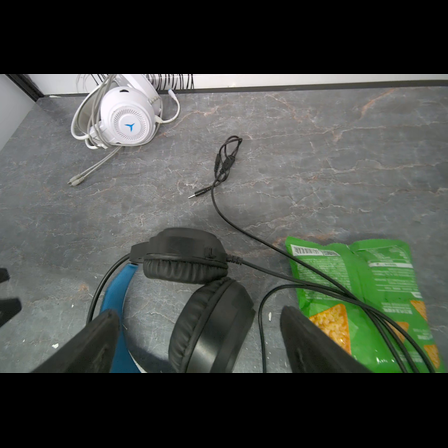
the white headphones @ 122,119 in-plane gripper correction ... 13.6cm to the left, 9.4cm up.
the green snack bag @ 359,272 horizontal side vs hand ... Right.
